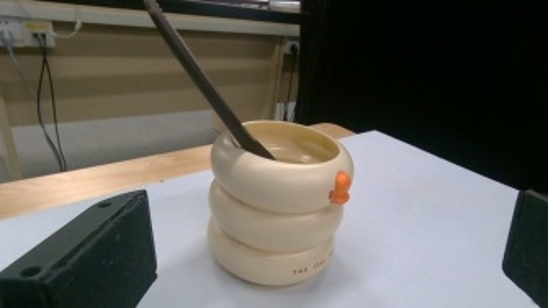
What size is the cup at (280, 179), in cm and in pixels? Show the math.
Actual size: about 12.8 cm
Opposite edges: (276, 284), (283, 122)
Size in the image = sqrt((283 - 276)^2 + (284 - 122)^2) = 162 px
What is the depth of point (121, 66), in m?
1.378
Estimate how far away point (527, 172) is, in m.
1.070
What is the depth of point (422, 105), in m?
1.260
